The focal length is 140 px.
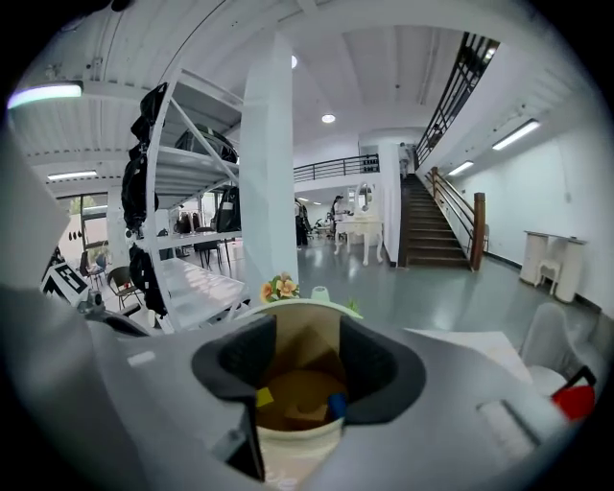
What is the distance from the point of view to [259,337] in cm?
7.5

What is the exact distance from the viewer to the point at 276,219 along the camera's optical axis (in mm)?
729

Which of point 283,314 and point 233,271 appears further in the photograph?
point 233,271

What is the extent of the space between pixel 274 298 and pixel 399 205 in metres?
2.418

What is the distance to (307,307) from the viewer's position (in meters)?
0.209

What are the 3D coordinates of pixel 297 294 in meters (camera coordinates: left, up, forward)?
(0.034, -0.147, 0.418)

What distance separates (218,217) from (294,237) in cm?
49.2

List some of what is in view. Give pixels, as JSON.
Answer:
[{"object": "tan block", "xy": [308, 414]}, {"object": "yellow block", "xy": [265, 395]}, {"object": "blue block", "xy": [336, 406]}]

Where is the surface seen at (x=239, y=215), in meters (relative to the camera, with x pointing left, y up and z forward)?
(0.440, 0.192, 0.850)

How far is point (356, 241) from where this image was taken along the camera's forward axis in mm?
3704

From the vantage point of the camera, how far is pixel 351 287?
1737 millimetres

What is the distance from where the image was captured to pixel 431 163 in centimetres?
311.0

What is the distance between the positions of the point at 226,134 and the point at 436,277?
9.658 ft

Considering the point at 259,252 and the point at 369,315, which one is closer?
the point at 259,252

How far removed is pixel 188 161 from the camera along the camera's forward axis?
22.22 inches

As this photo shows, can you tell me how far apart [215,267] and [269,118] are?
9.468 feet

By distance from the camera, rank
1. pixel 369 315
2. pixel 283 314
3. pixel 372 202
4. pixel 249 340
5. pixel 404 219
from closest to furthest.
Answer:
pixel 249 340
pixel 283 314
pixel 369 315
pixel 404 219
pixel 372 202

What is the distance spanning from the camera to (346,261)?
271.3 centimetres
